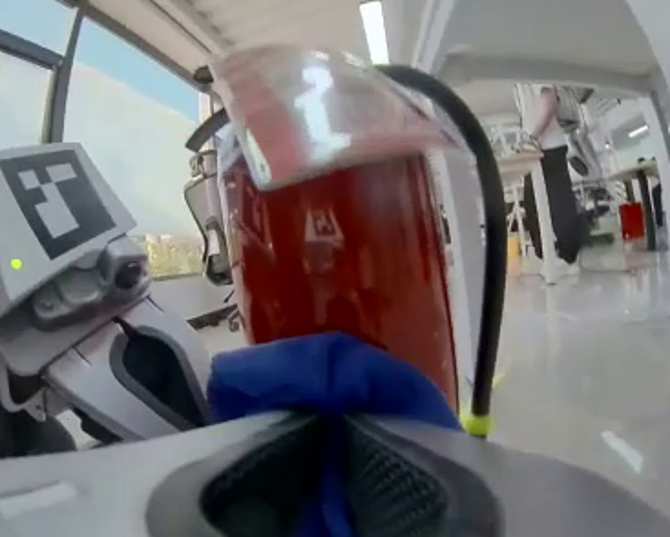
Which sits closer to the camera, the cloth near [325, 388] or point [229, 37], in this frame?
The cloth near [325, 388].
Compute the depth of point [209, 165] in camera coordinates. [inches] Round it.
~64 inches.
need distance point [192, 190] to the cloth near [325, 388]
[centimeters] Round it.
~195 centimeters.
